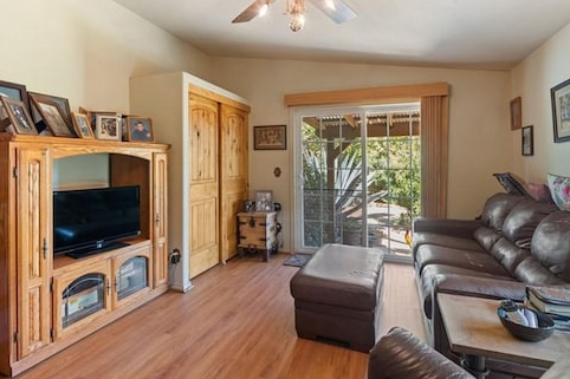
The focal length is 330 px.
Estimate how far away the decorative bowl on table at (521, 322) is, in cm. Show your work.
Endpoints: (497, 310), (553, 331)
Physical size ~ 22.5 cm
Size in the image = sqrt((553 - 497)**2 + (331 - 310)**2) = 60 px
Depth = focal length * physical size / size in the image = 330 * 22.5 / 60 = 123.8 cm
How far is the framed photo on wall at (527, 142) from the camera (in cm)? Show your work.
Endpoints: (527, 125), (527, 156)
Physical size ~ 32.4 cm
Size in the image = 156 - 125 = 31 px
Depth = focal length * physical size / size in the image = 330 * 32.4 / 31 = 344.9 cm
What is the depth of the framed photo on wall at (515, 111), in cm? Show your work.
Endpoints: (515, 97), (516, 130)
Physical size ~ 36.8 cm
Size in the image = sqrt((516 - 515)**2 + (130 - 97)**2) = 33 px
Depth = focal length * physical size / size in the image = 330 * 36.8 / 33 = 368.0 cm
